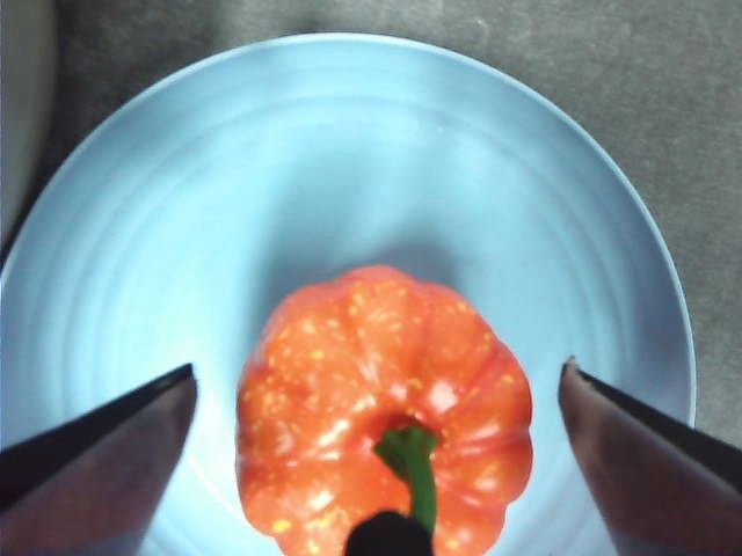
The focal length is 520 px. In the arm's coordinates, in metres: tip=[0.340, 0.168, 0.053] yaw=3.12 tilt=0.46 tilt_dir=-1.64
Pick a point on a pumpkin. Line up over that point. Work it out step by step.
Pumpkin: pixel (383, 411)
Spot straight below the gripper: (380, 377)
Offset right in the picture ≈ 0.000 m
Offset up in the picture ≈ -0.006 m
Picture right, in the arm's axes = (cos(yaw), sin(yaw)) = (cos(3.12), sin(3.12)) = (-1.000, 0.022)
Picture up, in the arm's axes = (-sin(yaw), cos(yaw)) = (-0.022, -1.000)
Move = offset right · picture right + offset up · picture up = 0.000 · (-1.000, 0.022) + (-0.006) · (-0.022, -1.000) = (0.000, 0.006) m
New position = tip + move = (0.340, 0.168) + (0.000, 0.006) = (0.340, 0.174) m
Length of the move = √(0.000² + 0.006²) = 0.006 m
Lined up to begin with (within 0.02 m)? 0.006 < 0.02, so yes
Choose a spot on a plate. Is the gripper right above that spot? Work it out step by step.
Plate: pixel (349, 175)
Spot straight below the gripper: (380, 377)
Offset right in the picture ≈ -0.010 m
Offset up in the picture ≈ 0.063 m
Picture right, in the arm's axes = (cos(yaw), sin(yaw)) = (cos(3.12), sin(3.12)) = (-1.000, 0.022)
Picture up, in the arm's axes = (-sin(yaw), cos(yaw)) = (-0.022, -1.000)
Move = offset right · picture right + offset up · picture up = -0.010 · (-1.000, 0.022) + 0.063 · (-0.022, -1.000) = (0.009, -0.063) m
New position = tip + move = (0.340, 0.168) + (0.009, -0.063) = (0.349, 0.105) m
Length of the move = √(0.009² + (-0.063)²) = 0.064 m
Lined up (within 0.02 m)? 0.064 ≥ 0.02, so no
